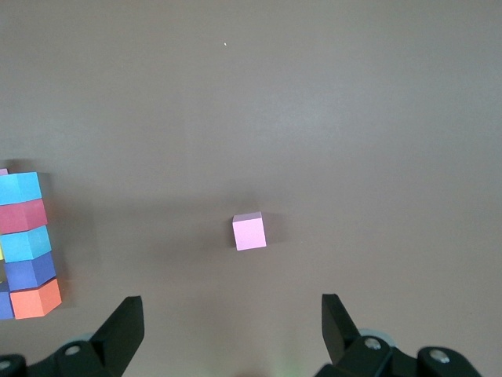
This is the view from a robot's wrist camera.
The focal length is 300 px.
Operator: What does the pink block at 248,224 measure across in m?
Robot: 0.06
